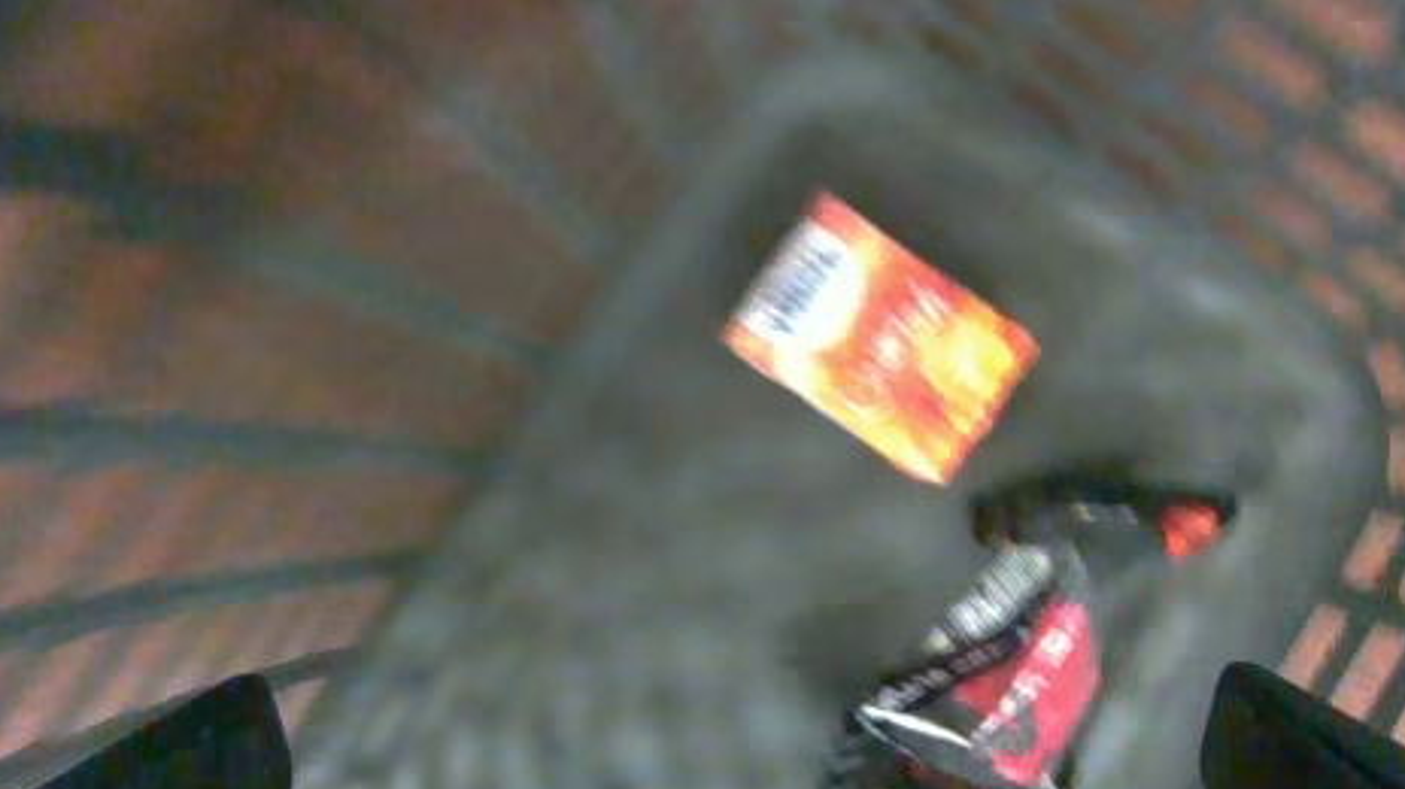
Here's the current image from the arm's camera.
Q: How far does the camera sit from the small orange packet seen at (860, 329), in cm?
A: 30.2 centimetres.
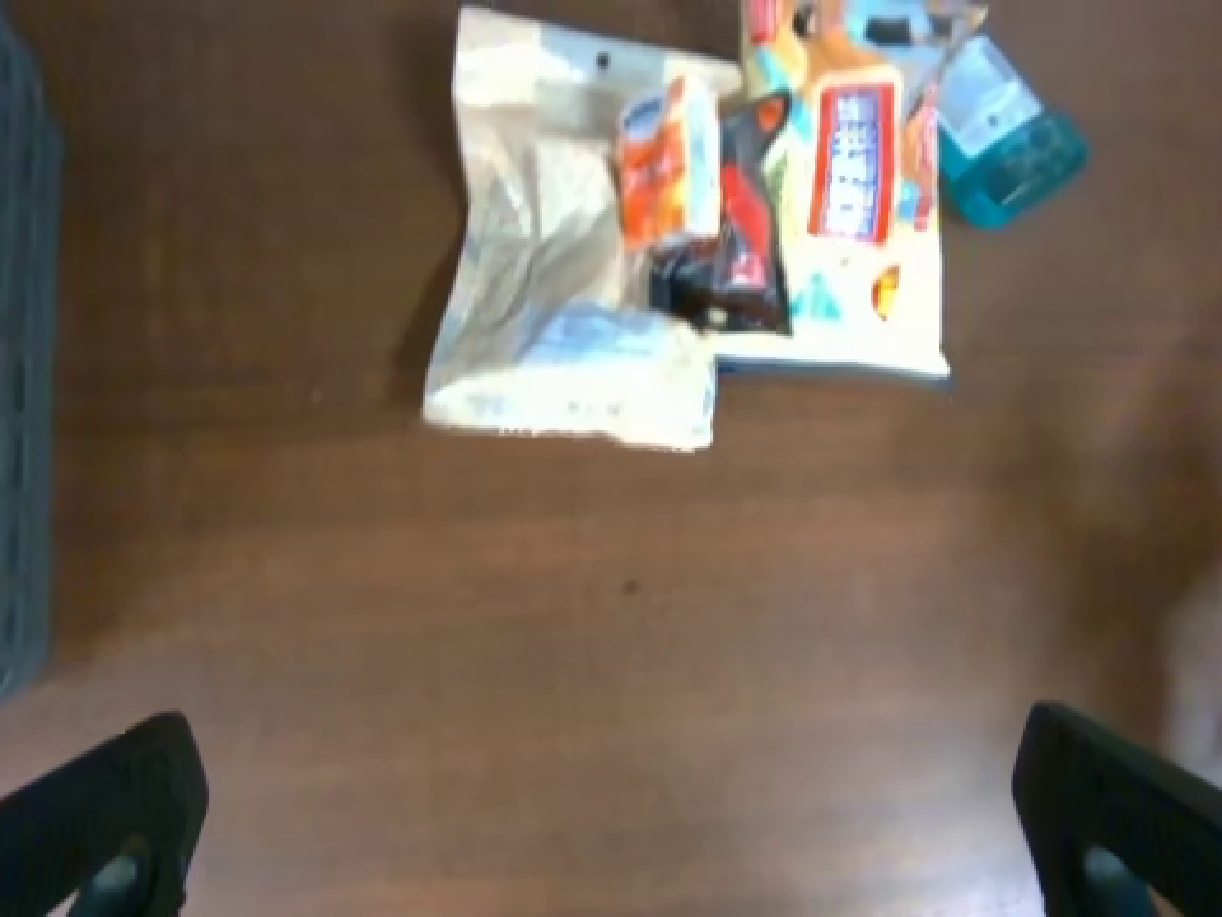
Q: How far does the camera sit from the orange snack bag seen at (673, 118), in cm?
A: 40.0 centimetres.
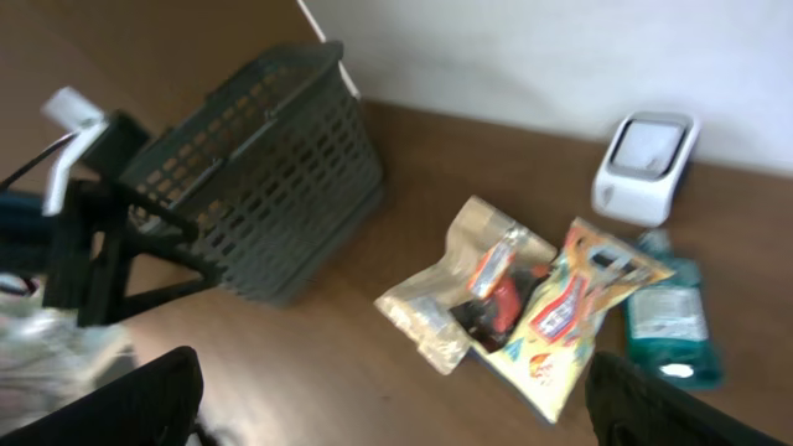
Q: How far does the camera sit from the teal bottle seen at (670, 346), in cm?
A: 39.2 centimetres.
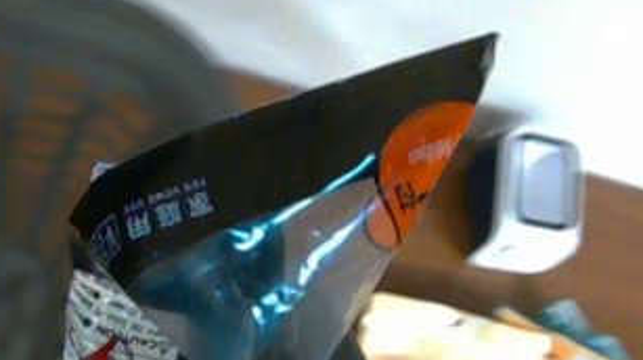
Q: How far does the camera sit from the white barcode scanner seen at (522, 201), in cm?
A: 61.4 centimetres.
